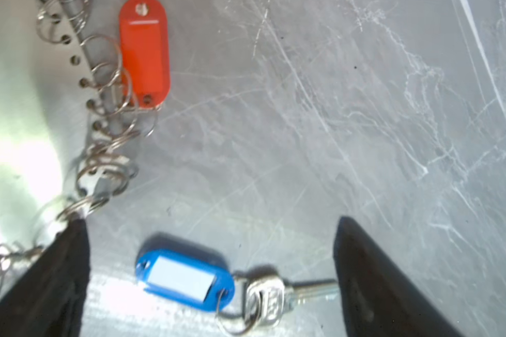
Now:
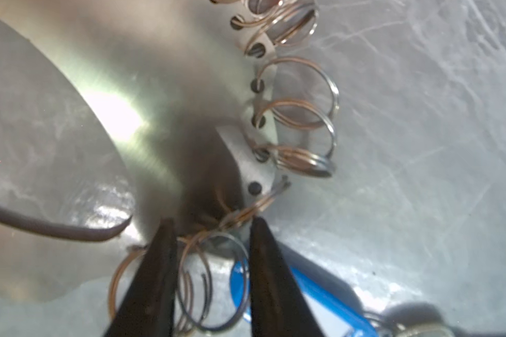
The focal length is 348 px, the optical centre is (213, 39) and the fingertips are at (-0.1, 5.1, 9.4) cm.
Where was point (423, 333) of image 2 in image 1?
[265, 282]
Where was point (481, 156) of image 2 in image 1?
[302, 170]
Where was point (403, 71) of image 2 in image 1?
[261, 118]
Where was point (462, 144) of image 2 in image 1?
[291, 163]
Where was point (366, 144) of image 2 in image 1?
[239, 162]
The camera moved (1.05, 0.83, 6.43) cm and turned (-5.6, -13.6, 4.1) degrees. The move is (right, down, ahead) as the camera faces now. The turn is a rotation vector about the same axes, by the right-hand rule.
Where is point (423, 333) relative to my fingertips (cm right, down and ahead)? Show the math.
Match in image 1: (265, 282)
Lens distortion: small
Corrected for the turn = (265, 282) rotated by (5.6, 13.6, -4.1) degrees = (365, 242)
Parallax in y = 242 - 333 = -91 px
Pixels from centre = 242 - 39 = 203 px
Depth = (focal length * move down - pixels from centre * move ahead) / parallax = (348 * 0.83 - 203 * 6.43) / (-91) = (288.84 - 1305.29) / (-91) = -1016.45 / (-91) = 11.2 cm
Right of the camera ~ 6.8 cm
Down from the camera ~ 8.9 cm
Offset = (right, down, depth) - fingertips = (6.8, 8.9, 11.2) - (-0.1, 5.1, 9.4) = (6.9, 3.8, 1.8) cm
Between the fingers? no
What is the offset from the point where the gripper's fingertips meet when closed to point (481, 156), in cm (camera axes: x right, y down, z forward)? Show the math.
Match in image 1: (302, 170)
Lens distortion: small
Corrected for the turn = (302, 170) rotated by (5.6, 13.6, -4.1) degrees = (402, 133)
Parallax in x = 402 - 481 = -79 px
Pixels from centre = 402 - 213 = 189 px
Depth = (focal length * move right - pixels from centre * move ahead) / parallax = (348 * 1.05 - 189 * 6.43) / (-79) = (365.4 - 1215.27) / (-79) = -849.87 / (-79) = 10.8 cm
Right of the camera ~ 8.4 cm
Down from the camera ~ 3.4 cm
Offset = (right, down, depth) - fingertips = (8.4, 3.4, 10.8) - (-0.1, 5.1, 9.4) = (8.5, -1.7, 1.4) cm
Between the fingers? no
